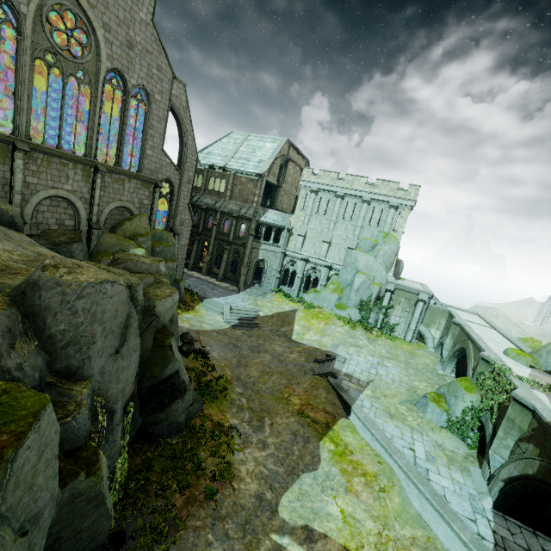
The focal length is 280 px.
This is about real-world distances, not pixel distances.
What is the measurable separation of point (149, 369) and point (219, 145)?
119 ft

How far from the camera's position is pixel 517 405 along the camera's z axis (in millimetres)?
12141

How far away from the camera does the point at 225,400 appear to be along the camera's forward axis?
16422 mm

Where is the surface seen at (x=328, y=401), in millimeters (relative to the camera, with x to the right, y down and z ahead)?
(3474, 8276, 18078)

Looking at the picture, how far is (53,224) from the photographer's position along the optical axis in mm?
19797

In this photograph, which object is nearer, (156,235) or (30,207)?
(30,207)

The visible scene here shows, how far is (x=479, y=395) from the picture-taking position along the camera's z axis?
16.0m

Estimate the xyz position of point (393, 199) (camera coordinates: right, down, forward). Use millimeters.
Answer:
(13481, -8677, 31375)

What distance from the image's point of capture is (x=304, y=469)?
13227 millimetres

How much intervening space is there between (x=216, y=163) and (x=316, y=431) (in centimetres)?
3441

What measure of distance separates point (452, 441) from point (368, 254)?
19.7 metres

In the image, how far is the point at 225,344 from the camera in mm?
23375

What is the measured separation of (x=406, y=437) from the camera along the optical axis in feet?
50.2

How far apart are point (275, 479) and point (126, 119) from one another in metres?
26.7

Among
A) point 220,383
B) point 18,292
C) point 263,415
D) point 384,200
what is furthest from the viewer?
point 384,200

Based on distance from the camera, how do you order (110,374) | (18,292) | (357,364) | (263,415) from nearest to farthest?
(18,292) < (110,374) < (263,415) < (357,364)

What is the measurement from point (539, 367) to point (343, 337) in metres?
14.1

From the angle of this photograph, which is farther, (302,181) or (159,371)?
(302,181)

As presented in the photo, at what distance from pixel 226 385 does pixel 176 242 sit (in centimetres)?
1778

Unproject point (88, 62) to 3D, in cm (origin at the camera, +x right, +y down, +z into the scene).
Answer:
(-1289, -1467, 1897)

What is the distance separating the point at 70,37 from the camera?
17.6 meters

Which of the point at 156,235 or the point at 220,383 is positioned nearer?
the point at 220,383

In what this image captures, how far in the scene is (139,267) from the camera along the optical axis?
13961 millimetres
